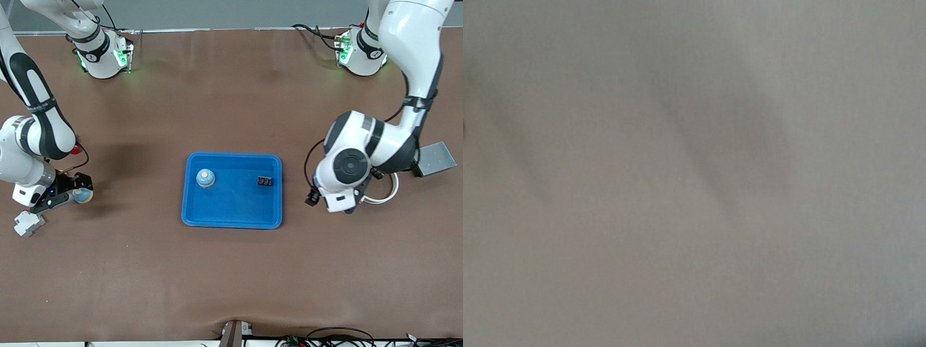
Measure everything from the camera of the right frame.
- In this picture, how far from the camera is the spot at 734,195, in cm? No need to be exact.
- ~26 centimetres.
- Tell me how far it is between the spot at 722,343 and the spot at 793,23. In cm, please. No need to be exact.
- ~16 centimetres.
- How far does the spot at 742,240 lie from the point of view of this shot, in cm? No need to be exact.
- ~26 centimetres.
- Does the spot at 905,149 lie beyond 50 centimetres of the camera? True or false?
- False.
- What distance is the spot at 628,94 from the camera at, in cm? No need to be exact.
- ~27 centimetres.
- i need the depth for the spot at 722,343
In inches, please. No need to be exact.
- ~11 inches.
